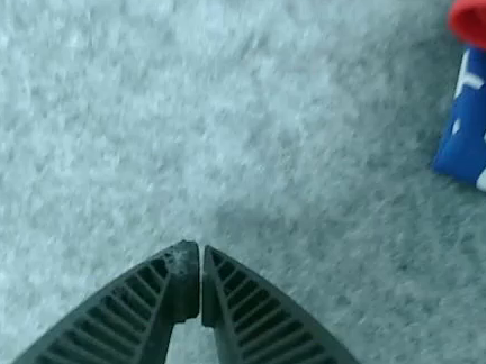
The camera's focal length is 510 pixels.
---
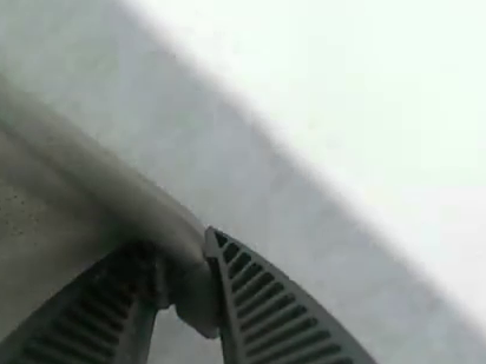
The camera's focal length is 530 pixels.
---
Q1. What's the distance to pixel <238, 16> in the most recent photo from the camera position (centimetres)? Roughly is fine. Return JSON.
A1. {"value_cm": 33}

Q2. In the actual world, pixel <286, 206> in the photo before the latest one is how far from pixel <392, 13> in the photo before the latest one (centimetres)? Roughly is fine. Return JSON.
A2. {"value_cm": 7}

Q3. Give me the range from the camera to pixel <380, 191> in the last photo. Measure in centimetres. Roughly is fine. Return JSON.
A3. {"value_cm": 39}

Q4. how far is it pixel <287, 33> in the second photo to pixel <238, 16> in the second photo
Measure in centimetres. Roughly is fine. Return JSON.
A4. {"value_cm": 3}

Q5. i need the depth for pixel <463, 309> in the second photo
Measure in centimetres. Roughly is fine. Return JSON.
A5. {"value_cm": 42}

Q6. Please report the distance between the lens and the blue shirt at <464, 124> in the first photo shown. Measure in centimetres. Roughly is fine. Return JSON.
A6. {"value_cm": 14}

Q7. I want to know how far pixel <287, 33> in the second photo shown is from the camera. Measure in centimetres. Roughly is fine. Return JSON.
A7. {"value_cm": 34}

